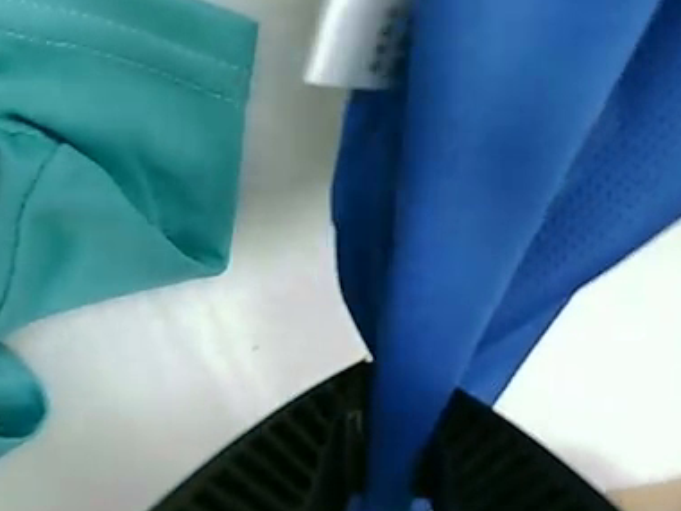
Q: Compute the norm of the vector from the spot at (47, 314) to the teal shirt at (22, 167).
A: About 0.034 m.
Q: How far from the camera would you say the teal shirt at (22, 167) is?
A: About 0.171 m.
Q: Can you measure the spot at (595, 314) to the spot at (81, 415)?
A: About 0.129 m.
Q: At what distance from the camera does the spot at (615, 425) appear?
A: About 0.201 m.
Q: Work out how far the spot at (595, 314) is from the camera's viewpoint.
A: About 0.188 m.
